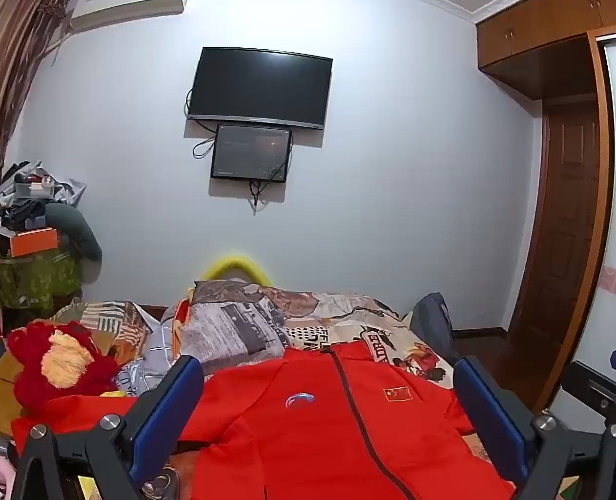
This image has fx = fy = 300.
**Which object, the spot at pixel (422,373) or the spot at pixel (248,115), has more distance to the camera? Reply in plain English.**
The spot at pixel (248,115) is further away.

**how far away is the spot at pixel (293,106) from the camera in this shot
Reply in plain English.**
The camera is 144 centimetres from the spot at pixel (293,106).

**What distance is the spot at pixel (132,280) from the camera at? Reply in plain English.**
I'd say 152 centimetres.

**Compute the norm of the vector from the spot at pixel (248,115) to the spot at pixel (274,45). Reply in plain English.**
Best guess: 48 centimetres.

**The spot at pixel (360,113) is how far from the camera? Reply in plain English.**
Roughly 157 centimetres from the viewpoint.

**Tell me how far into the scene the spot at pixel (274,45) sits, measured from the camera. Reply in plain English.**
About 141 centimetres.

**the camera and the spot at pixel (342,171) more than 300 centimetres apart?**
No

